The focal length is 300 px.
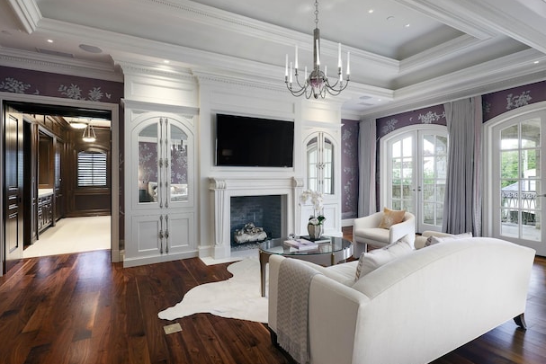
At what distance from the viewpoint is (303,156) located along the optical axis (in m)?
5.34

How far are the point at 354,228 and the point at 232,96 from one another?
8.84 ft

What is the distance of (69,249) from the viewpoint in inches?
197

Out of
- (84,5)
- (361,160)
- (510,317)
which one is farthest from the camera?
(361,160)

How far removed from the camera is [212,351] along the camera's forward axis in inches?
83.2

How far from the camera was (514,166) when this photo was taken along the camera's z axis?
15.4 feet

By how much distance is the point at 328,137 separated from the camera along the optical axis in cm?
562

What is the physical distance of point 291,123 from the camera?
505 cm

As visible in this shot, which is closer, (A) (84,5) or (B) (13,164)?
(A) (84,5)

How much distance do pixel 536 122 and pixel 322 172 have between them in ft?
10.6

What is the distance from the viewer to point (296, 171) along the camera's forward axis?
5.18 meters

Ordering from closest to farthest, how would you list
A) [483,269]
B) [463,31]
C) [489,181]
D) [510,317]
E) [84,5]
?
[483,269]
[510,317]
[84,5]
[463,31]
[489,181]

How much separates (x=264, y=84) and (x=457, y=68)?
3105 mm

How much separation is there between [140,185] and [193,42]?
2.05 metres

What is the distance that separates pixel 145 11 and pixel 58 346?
3.32m

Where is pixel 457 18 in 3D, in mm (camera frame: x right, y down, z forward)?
(2024, -1797, 3334)

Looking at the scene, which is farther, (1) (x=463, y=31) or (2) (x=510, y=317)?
(1) (x=463, y=31)

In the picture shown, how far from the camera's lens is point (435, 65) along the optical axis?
5.07 meters

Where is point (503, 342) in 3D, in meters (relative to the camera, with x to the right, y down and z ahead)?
(1.65, 1.15, 2.19)

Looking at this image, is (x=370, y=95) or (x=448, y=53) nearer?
(x=448, y=53)

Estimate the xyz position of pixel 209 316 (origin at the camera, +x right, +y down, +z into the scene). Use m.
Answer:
(-0.55, 1.16, 2.62)

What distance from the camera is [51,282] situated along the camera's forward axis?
11.3ft

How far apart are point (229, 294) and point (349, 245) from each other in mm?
1314
